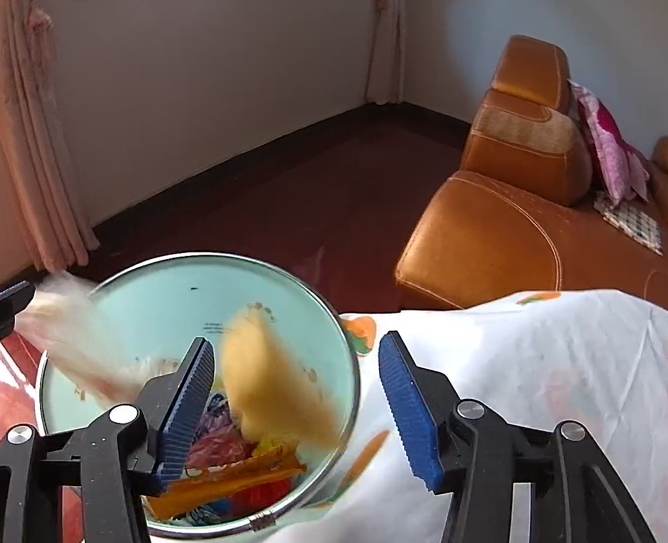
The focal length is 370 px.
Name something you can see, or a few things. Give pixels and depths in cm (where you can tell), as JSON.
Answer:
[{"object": "yellow sponge", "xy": [274, 378]}, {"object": "orange leather sofa", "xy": [537, 228], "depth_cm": 82.5}, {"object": "clear plastic bag", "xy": [76, 330]}, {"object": "bin", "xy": [154, 306], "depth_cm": 29.7}, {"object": "white printed cloth", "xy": [507, 396], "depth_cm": 21.3}]

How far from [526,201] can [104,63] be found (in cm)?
127.9

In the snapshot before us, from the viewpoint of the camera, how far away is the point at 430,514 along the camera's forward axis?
15.1cm

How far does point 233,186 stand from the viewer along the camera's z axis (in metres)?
1.562

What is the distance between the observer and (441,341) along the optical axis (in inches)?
12.16

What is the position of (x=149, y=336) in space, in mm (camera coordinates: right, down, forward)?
(-171, 63, 313)

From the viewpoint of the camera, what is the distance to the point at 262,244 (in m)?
1.296

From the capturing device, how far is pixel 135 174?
111.2cm

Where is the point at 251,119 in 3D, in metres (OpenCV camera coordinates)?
(-0.356, -0.673, 1.507)

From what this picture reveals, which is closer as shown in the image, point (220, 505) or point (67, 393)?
point (67, 393)

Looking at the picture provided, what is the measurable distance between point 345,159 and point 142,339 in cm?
175.4

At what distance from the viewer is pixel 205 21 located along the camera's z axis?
102.7 cm

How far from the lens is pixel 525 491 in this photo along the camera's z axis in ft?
0.545

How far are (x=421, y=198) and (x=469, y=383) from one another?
1573mm

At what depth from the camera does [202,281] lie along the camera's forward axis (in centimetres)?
30.7

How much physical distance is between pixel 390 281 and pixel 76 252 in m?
0.995

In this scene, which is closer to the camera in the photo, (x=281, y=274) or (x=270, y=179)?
(x=281, y=274)
